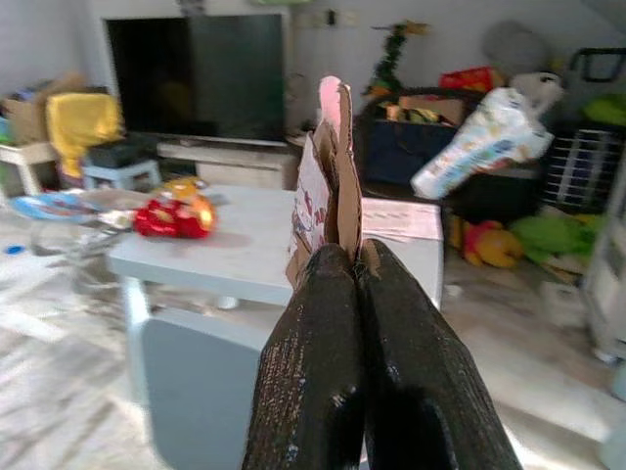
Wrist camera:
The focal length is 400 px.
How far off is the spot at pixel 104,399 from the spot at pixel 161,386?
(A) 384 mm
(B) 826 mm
B
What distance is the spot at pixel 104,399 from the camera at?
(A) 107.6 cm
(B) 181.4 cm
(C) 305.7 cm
A
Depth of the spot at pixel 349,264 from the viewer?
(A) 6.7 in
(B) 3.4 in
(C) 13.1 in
B
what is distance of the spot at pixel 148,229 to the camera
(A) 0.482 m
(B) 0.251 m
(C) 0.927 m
C
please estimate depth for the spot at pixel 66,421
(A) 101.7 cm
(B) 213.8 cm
A
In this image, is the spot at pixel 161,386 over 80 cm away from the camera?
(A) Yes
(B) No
B
